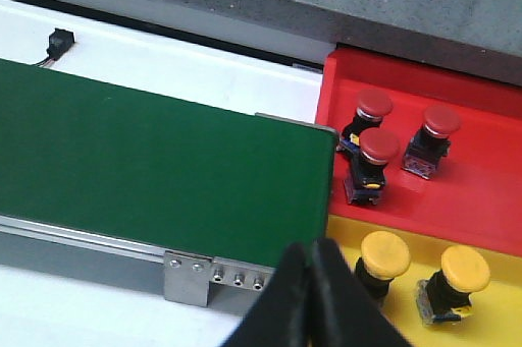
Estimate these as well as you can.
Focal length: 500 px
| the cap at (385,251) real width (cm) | 3.6 |
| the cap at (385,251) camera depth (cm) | 37.2 |
